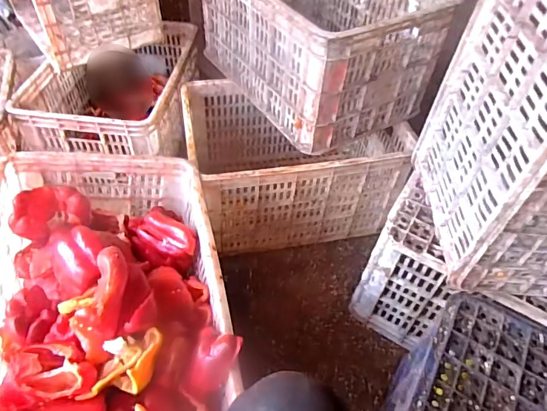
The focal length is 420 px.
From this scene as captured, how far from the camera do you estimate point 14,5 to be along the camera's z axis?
50.25 inches

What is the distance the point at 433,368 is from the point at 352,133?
501mm

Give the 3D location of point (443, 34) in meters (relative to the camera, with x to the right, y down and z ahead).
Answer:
(0.351, -0.353, 0.870)

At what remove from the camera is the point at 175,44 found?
131.3cm

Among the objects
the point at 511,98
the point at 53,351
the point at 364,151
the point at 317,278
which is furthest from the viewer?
the point at 364,151

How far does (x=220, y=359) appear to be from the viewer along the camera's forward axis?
2.038ft

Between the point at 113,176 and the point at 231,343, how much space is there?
0.475 m

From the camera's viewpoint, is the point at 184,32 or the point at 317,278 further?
the point at 184,32

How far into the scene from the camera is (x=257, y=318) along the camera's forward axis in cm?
99.0

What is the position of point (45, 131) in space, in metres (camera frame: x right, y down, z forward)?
(-0.567, -0.186, 1.040)

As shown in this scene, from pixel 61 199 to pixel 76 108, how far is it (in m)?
0.545

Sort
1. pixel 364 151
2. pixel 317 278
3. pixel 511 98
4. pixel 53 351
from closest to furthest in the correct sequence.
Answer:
1. pixel 511 98
2. pixel 53 351
3. pixel 317 278
4. pixel 364 151

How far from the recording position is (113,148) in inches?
39.77

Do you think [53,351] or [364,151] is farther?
[364,151]

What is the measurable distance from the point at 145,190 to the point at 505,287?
685 mm

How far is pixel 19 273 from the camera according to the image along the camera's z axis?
798 millimetres

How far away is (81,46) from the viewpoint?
3.424 ft

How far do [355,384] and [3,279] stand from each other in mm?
704

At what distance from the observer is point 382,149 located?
115.5 cm

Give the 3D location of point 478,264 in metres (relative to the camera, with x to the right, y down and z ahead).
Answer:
(0.309, 0.087, 0.650)

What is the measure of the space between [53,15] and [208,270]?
710mm

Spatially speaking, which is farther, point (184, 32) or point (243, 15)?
point (184, 32)

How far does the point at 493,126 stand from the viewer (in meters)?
0.600
